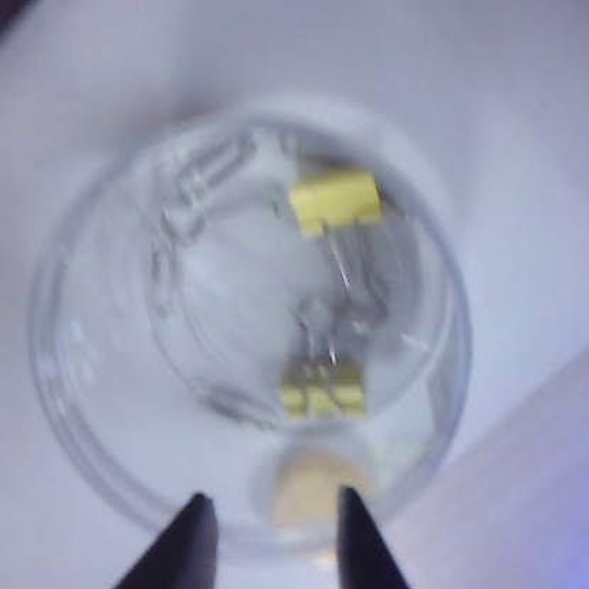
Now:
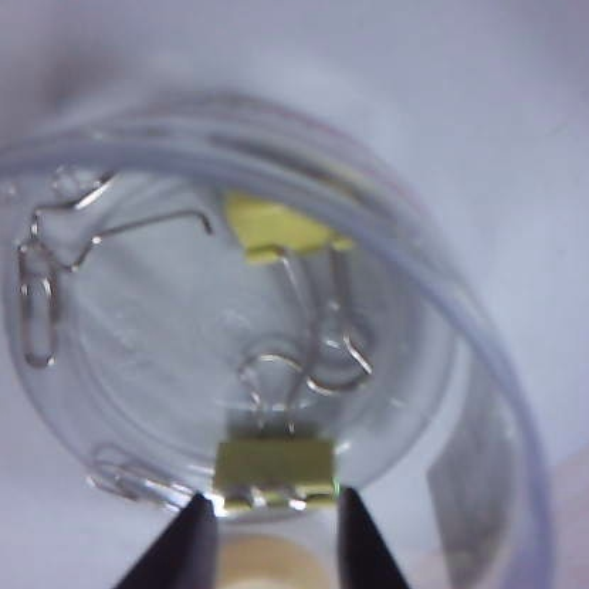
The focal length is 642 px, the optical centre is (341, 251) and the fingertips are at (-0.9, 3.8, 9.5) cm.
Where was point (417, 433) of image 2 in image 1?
[422, 363]
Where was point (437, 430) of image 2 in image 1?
[436, 360]
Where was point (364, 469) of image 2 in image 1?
[384, 389]
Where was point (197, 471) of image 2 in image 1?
[267, 391]
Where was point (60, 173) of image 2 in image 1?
[183, 175]
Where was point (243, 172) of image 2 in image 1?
[301, 171]
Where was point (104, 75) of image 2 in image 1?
[214, 111]
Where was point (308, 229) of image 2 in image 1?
[343, 209]
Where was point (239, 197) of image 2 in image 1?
[298, 188]
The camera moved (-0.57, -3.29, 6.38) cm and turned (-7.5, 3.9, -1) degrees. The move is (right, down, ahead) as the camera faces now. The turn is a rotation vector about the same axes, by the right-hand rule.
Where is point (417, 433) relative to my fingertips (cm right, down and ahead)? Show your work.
Match in image 1: (422, 363)
Lens distortion: small
With the camera's turn undone = (422, 363) rotated by (7.5, -3.9, 1) degrees = (376, 278)
Shift in y = 278 - 433 = -155 px
Pixels from centre = 278 - 251 = 27 px
Depth = (focal length * move down - pixels from centre * move ahead) / shift = (642 * (-3.29) - 27 * 6.38) / (-155) = (-2112.18 - 172.26) / (-155) = -2284.44 / (-155) = 14.7 cm
Right of the camera = (x - centre x) * depth / focal length = (417 - 341) * 14.7 / 642 = 1.7 cm
Down from the camera = (y - centre y) * depth / focal length = (433 - 251) * 14.7 / 642 = 4.2 cm
From the fingertips = (right, down, depth) - fingertips = (1.7, 4.2, 14.7) - (-0.9, 3.8, 9.5) = (2.6, 0.4, 5.2) cm
Is that point where the fingertips would close? no
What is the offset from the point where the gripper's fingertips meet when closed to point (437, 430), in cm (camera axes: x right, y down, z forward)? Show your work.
Match in image 1: (436, 360)
Lens distortion: small
With the camera's turn undone = (436, 360) rotated by (7.5, -3.9, 1) degrees = (390, 276)
Shift in y = 276 - 430 = -154 px
Pixels from centre = 276 - 251 = 25 px
Depth = (focal length * move down - pixels from centre * move ahead) / shift = (642 * (-3.29) - 25 * 6.38) / (-154) = (-2112.18 - 159.5) / (-154) = -2271.68 / (-154) = 14.8 cm
Right of the camera = (x - centre x) * depth / focal length = (437 - 341) * 14.8 / 642 = 2.2 cm
Down from the camera = (y - centre y) * depth / focal length = (430 - 251) * 14.8 / 642 = 4.1 cm
From the fingertips = (right, down, depth) - fingertips = (2.2, 4.1, 14.8) - (-0.9, 3.8, 9.5) = (3.1, 0.3, 5.3) cm
Is that point where the fingertips would close? no
